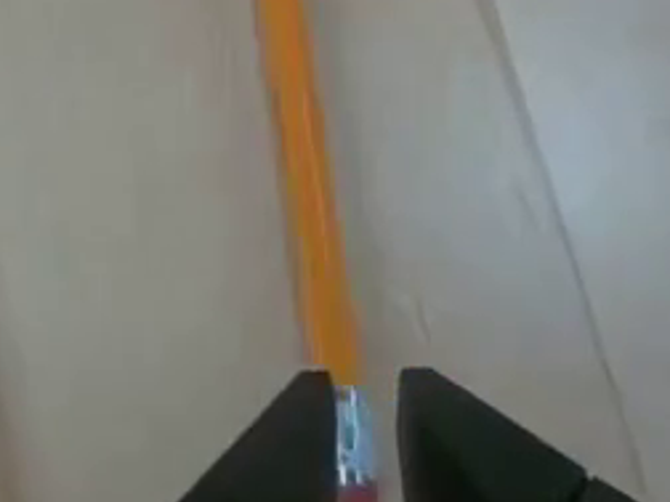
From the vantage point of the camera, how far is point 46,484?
13.3 centimetres

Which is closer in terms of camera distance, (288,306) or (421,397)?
(421,397)

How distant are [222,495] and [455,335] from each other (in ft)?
0.234

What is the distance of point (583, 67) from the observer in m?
0.142

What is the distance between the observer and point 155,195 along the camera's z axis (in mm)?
139

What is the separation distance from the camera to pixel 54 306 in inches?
5.40

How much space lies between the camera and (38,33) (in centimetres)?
14.3

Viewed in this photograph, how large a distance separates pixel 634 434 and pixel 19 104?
0.364 ft

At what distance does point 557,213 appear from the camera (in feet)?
0.456

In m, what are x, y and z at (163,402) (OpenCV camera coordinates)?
(-0.027, 0.024, 0.135)

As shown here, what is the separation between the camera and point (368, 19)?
14.3 cm

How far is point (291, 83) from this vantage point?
13.9 centimetres

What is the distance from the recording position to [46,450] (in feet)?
0.440

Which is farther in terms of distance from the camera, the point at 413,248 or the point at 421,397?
the point at 413,248

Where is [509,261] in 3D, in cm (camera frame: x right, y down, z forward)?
(2.7, 0.2, 13.8)

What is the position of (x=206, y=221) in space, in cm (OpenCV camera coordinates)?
(-2.1, -0.5, 13.9)

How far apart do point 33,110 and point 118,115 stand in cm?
1.4

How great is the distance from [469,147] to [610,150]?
0.022 m

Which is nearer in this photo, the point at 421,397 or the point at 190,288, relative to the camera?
the point at 421,397

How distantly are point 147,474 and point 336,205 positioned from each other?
0.051 metres
